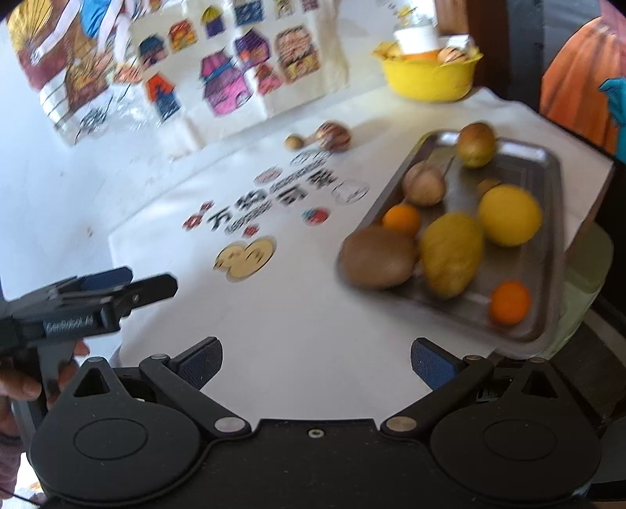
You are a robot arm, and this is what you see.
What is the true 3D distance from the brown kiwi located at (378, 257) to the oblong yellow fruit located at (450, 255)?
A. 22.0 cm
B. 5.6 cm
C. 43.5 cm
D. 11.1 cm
B
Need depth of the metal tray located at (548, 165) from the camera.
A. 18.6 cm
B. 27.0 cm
B
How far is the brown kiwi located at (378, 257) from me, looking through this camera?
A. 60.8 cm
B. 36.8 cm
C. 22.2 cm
C
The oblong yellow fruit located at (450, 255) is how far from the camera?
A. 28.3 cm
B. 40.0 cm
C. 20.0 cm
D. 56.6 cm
C
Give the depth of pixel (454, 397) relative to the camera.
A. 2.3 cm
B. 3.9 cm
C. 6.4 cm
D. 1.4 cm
C
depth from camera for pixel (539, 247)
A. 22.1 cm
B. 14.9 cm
A
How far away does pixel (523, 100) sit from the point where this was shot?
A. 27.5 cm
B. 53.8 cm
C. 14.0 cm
B
